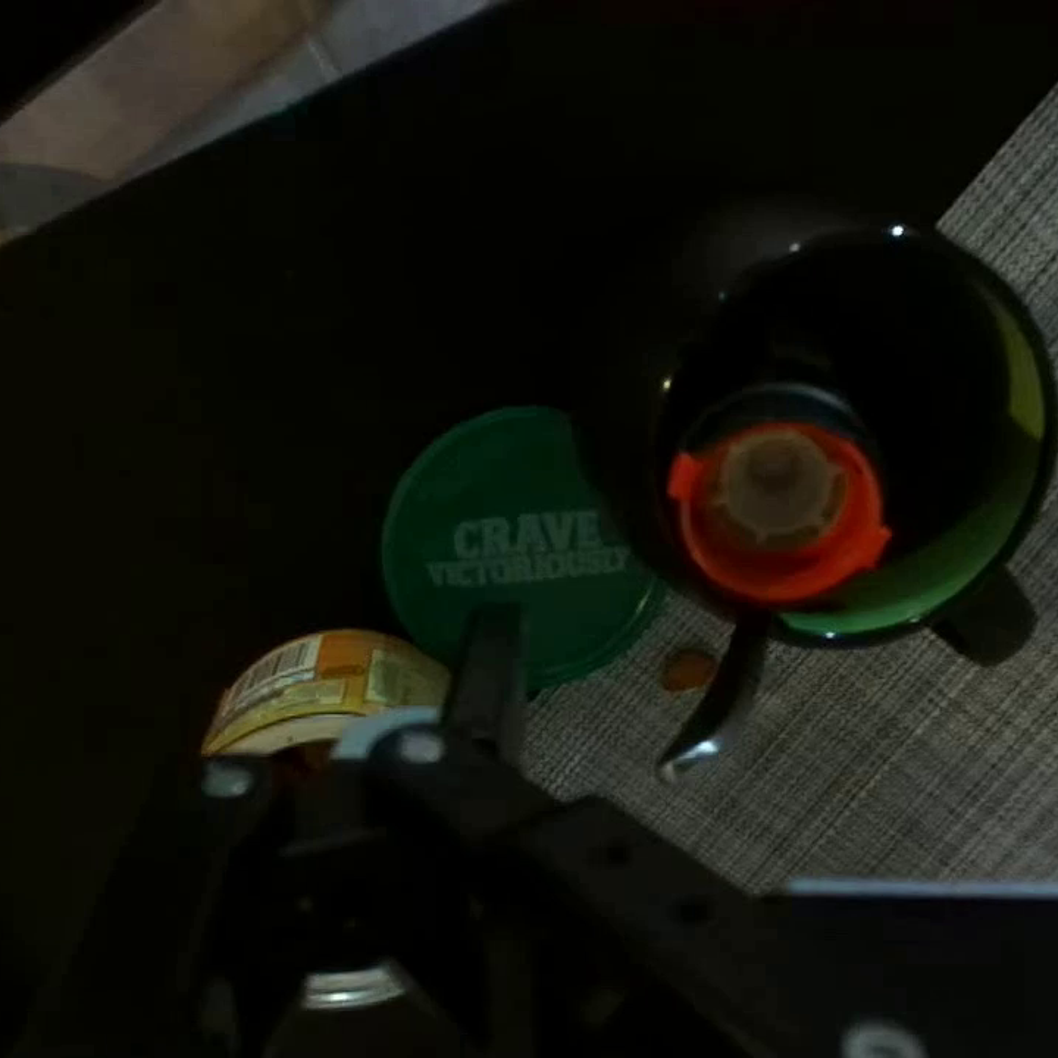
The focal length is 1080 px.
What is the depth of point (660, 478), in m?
0.216
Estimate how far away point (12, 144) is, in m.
0.947
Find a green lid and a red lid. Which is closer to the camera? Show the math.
Green lid: pixel (500, 531), depth ≈ 33.4 cm
Red lid: pixel (773, 494), depth ≈ 21.5 cm
Depths: 21.5 < 33.4
Closer: red lid
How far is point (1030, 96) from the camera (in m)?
0.326
